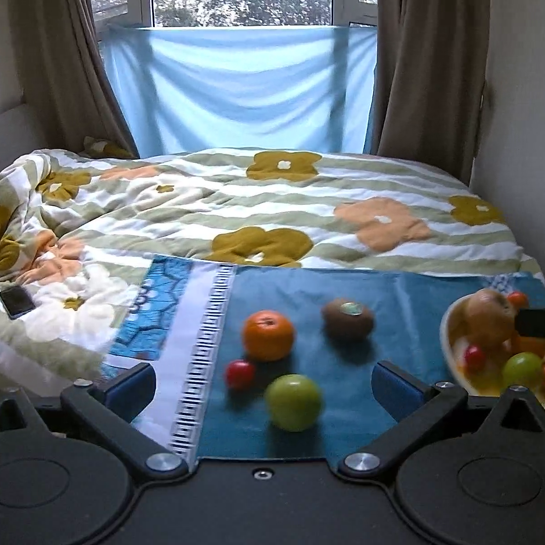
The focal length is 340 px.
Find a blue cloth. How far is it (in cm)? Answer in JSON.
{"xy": [359, 427], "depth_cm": 30.4}
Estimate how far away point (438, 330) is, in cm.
39.2
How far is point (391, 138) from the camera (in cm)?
137.7
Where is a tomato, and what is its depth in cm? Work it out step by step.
Position in the image: (240, 374)
Edge pixels: (224, 375), (255, 375)
Size in pixels = 255 - 224 = 31 px
True size ≈ 3.1 cm
Depth = focal length * true size / size in pixels = 340 * 3.1 / 31 = 34.0 cm
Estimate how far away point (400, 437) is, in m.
0.07
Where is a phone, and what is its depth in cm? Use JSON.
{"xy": [16, 302], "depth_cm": 70.7}
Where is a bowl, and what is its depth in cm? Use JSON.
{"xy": [450, 337], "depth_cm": 36.5}
